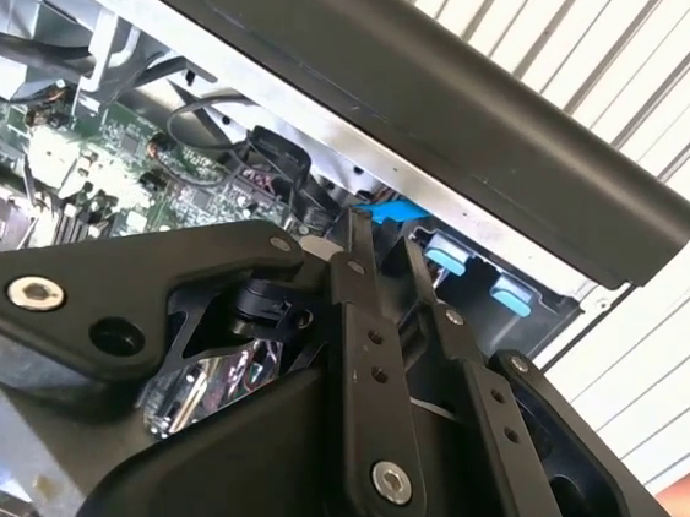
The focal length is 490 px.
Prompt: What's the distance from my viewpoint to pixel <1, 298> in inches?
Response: 2.6in

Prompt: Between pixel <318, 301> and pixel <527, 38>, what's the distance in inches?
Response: 9.5in

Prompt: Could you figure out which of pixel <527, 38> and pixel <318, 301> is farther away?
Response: pixel <527, 38>

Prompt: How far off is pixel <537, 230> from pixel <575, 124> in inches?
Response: 1.4in

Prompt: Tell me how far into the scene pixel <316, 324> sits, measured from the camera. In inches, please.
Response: 4.4in

